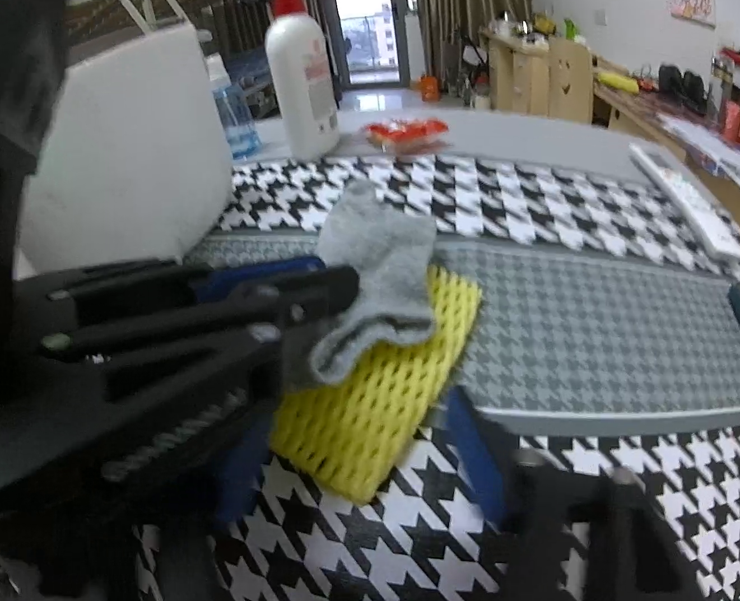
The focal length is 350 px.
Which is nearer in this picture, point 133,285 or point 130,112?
point 133,285

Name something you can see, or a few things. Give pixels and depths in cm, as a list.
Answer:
- yellow sleeve (375, 413): 12.7 cm
- sock (381, 256): 16.0 cm

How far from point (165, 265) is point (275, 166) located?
229mm

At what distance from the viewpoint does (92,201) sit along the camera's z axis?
0.137 meters

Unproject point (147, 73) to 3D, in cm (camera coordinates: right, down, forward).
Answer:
(-13.5, -14.1, 14.3)

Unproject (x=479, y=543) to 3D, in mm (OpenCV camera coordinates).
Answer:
(40, 86, 95)

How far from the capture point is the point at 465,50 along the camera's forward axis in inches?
89.32

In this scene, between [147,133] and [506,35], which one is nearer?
[147,133]

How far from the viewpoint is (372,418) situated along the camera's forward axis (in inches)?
4.95

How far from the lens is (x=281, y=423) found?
0.128 m

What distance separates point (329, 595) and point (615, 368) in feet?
0.515

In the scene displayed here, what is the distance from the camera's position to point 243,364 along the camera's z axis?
0.209 feet

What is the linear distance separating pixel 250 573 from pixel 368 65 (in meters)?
4.117

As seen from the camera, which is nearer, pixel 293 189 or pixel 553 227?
pixel 553 227

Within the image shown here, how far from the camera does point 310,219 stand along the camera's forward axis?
0.241 meters

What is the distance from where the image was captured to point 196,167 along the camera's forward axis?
21.2cm

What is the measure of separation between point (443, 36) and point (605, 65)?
84.76 inches

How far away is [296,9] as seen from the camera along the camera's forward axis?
0.214 m
